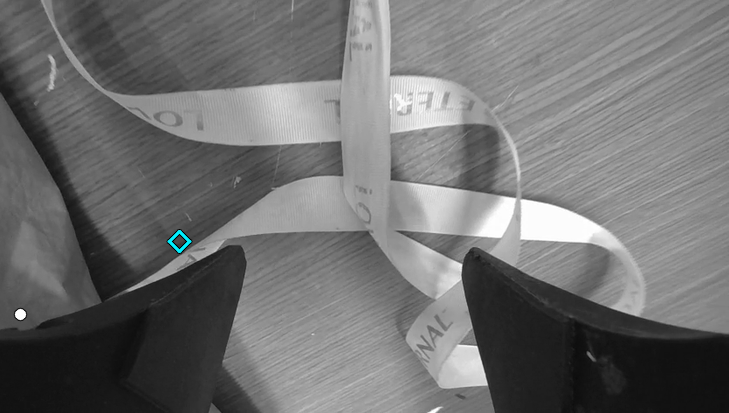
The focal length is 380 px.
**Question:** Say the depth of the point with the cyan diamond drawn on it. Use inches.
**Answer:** ~6.3 in

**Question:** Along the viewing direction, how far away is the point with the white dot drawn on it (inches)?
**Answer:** ~4.6 in

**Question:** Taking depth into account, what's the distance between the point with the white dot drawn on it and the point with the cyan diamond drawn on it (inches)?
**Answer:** ~2.2 in

